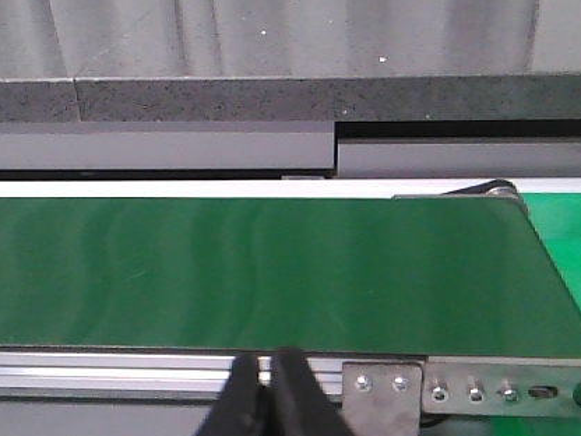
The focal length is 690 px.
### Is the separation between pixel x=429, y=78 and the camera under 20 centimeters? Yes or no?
No.

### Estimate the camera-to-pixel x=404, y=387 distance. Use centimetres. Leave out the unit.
30.0

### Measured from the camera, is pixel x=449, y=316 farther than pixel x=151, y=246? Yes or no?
No.

